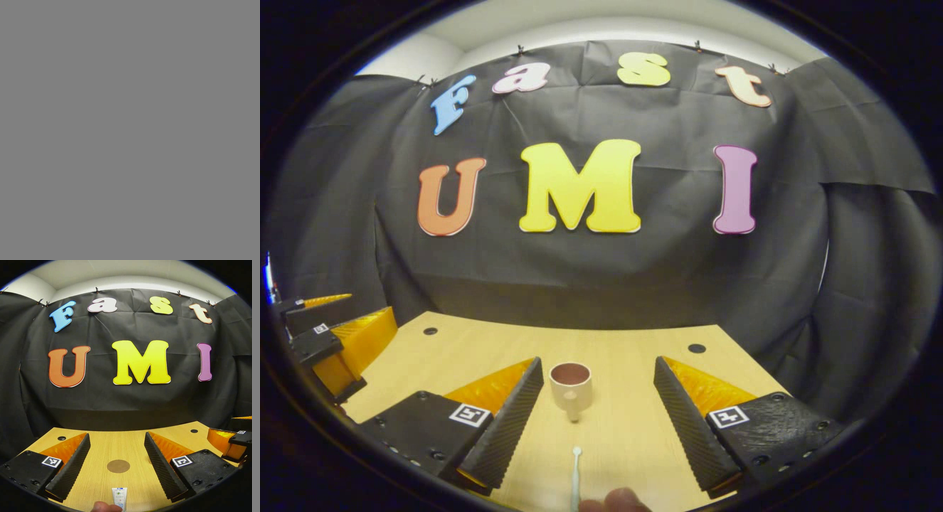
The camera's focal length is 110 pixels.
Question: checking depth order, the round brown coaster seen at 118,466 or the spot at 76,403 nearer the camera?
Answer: The round brown coaster seen at 118,466

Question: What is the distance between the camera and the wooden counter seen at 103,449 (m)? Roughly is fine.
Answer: About 0.42 meters

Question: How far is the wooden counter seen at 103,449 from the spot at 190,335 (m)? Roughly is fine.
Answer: About 0.95 meters

